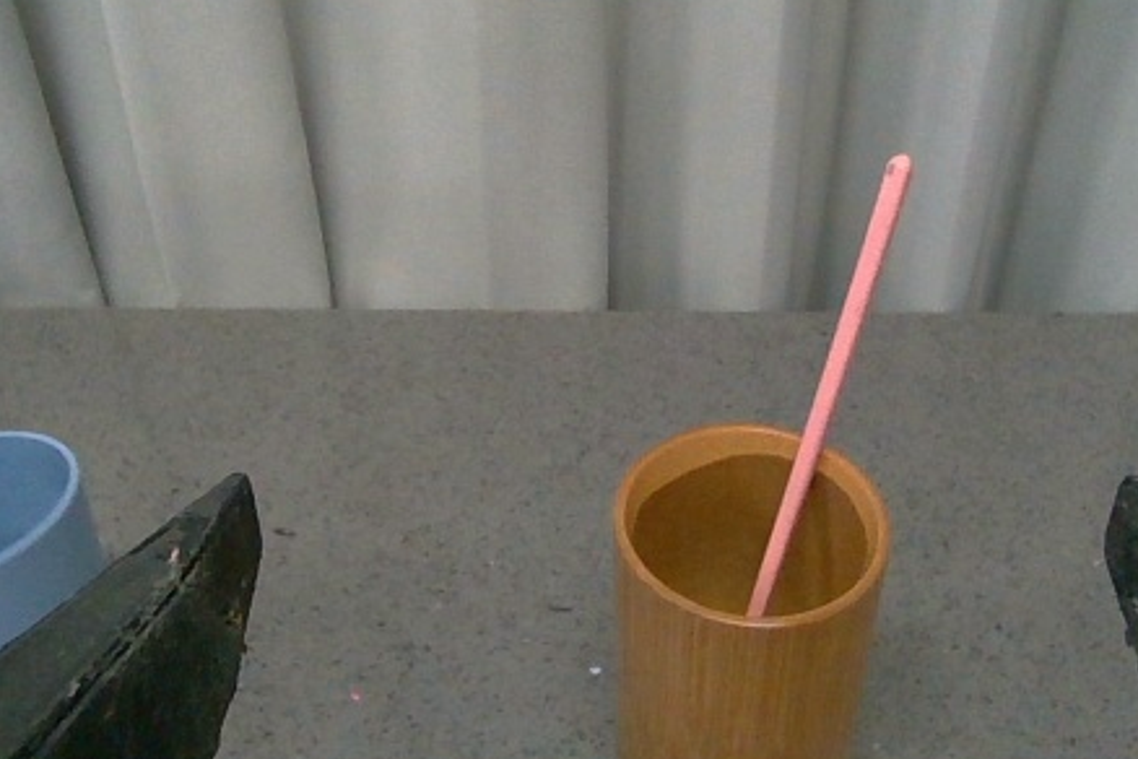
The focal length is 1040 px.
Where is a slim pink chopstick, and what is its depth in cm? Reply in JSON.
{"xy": [897, 172], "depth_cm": 27.9}
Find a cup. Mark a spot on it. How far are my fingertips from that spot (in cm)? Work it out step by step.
Where the fingertips would meet: at (659, 502), depth ≈ 10.0 cm
Cup: at (736, 710), depth ≈ 28.9 cm
Forward = object depth − fingertip depth = 28.9 − 10.0 = 18.9 cm
Right of the fingertips ≈ 3.7 cm
Down from the fingertips ≈ 10.1 cm
Distance = √(forward² + right² + down²) = √(18.9² + 3.7² + 10.1²) = 21.7 cm
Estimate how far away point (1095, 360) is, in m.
0.589
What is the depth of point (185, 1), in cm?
53.1
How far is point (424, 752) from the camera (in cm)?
38.0
